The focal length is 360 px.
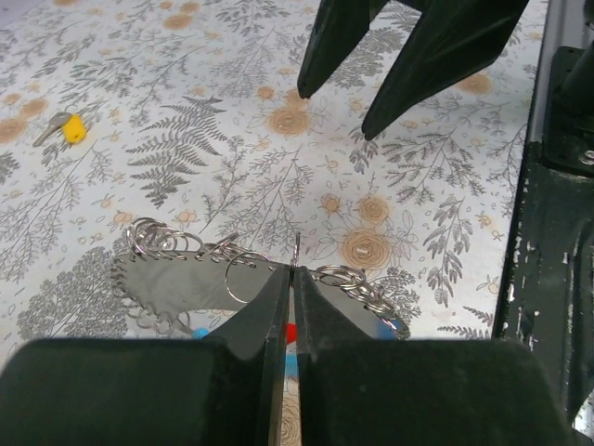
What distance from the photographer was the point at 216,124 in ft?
1.28

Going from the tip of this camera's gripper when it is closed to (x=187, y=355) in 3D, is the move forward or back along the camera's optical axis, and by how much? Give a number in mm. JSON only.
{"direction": "back", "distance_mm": 116}

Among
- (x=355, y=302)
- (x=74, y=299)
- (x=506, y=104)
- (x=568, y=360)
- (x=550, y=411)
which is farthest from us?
(x=506, y=104)

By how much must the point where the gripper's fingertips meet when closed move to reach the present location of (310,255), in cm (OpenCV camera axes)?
(1.3, 0.4, 15.2)

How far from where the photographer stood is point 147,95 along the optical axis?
0.42m

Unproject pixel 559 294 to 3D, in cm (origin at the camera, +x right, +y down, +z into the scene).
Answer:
(20.0, 5.1, 27.4)

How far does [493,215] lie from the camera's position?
12.41 inches

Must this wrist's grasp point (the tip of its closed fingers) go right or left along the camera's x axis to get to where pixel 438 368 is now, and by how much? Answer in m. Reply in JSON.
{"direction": "right", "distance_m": 0.016}

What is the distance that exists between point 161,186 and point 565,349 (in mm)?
357

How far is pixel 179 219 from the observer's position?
32.4 centimetres

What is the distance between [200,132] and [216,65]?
118 mm

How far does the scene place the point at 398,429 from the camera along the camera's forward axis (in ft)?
0.10

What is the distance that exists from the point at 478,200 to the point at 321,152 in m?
0.15

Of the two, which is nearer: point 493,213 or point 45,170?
point 493,213

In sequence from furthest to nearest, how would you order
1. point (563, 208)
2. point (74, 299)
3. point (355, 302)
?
point (563, 208) > point (74, 299) > point (355, 302)

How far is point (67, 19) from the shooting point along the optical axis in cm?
52.0

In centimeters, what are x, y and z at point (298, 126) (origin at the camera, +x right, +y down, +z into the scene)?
(-0.1, -10.7, 38.2)

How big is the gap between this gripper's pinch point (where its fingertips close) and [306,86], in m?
0.09

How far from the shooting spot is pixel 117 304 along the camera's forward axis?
283mm

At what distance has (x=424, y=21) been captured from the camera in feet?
0.44

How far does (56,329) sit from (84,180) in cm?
14.9

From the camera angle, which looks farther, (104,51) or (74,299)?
(104,51)

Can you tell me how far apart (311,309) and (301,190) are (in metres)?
0.25

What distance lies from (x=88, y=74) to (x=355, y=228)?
38.9cm

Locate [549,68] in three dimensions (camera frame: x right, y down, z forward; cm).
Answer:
(29.6, -18.8, 42.1)

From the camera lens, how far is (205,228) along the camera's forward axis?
31.8 cm

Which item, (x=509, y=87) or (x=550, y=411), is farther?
(x=509, y=87)
